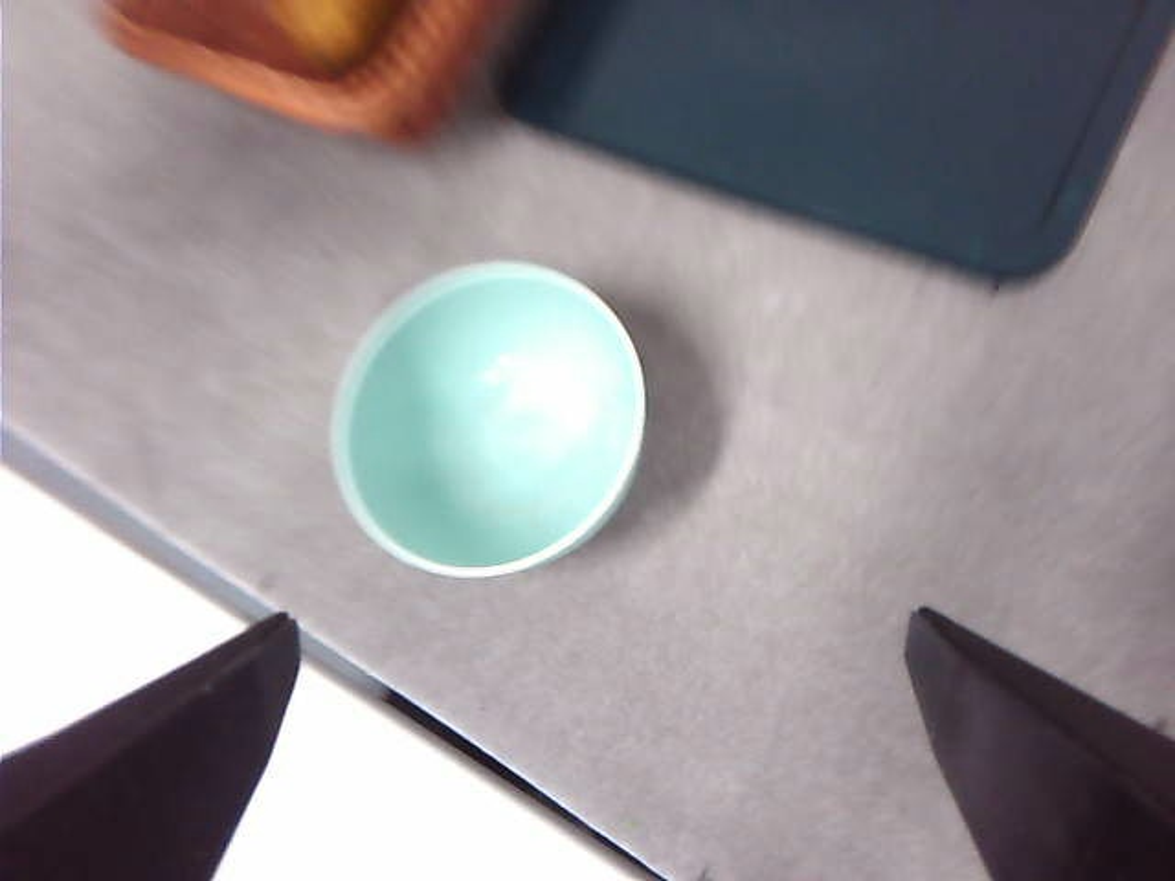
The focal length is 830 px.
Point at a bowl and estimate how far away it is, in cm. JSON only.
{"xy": [489, 419], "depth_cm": 35.3}
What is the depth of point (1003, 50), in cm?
34.9
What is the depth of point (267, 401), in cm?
39.5
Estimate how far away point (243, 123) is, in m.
0.45
